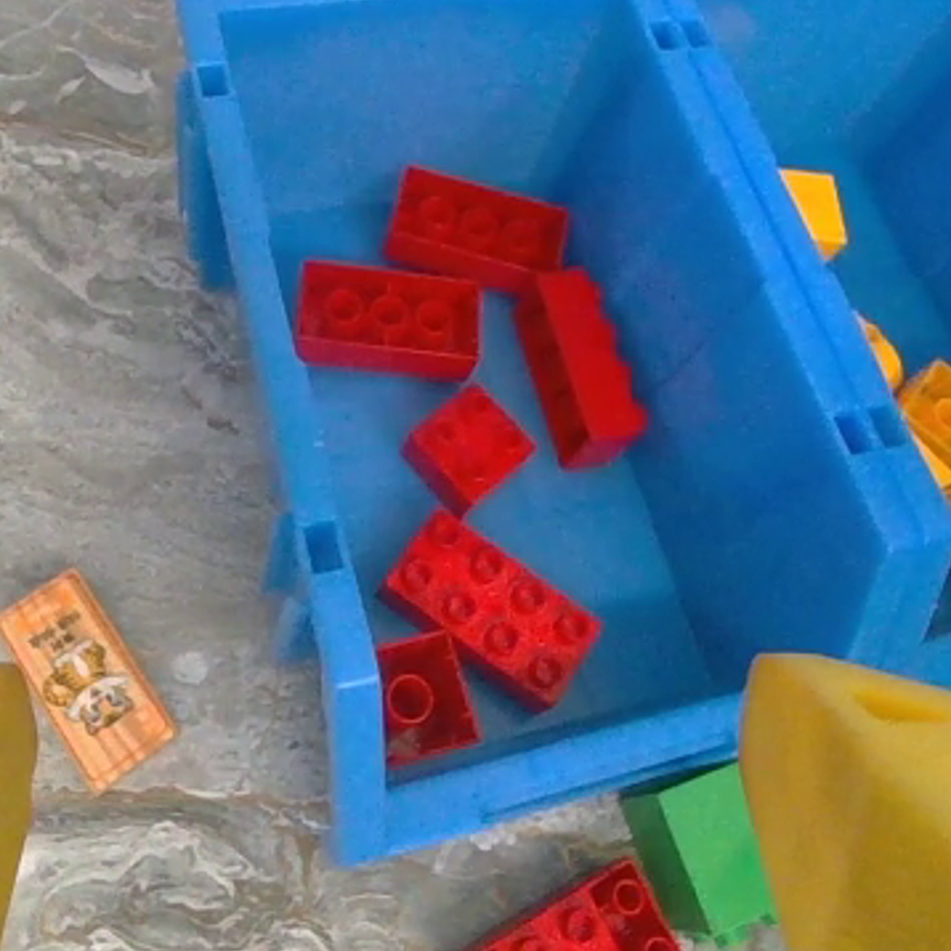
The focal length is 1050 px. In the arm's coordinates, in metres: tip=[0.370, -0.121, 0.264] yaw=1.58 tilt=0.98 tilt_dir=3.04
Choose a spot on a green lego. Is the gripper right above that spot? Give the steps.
Green lego: pixel (694, 840)
Where the gripper would land: (249, 860)
Offset right in the picture ≈ 0.124 m
Offset up in the picture ≈ 0.005 m
Picture right, in the arm's axes = (cos(yaw), sin(yaw)) = (cos(1.58), sin(1.58)) = (-0.009, 1.000)
Picture up, in the arm's axes = (-sin(yaw), cos(yaw)) = (-1.000, -0.009)
Move = offset right * picture right + offset up * picture up = 0.124 * (-0.009, 1.000) + 0.005 * (-1.000, -0.009) = (-0.006, 0.124) m
Goal = tip + move = (0.370, -0.121) + (-0.006, 0.124) = (0.364, 0.003) m
Distance to move = sqrt((-0.006)^2 + 0.124^2) = 0.124 m
Lined up (within 0.02 m)? 0.124 >= 0.02, so no
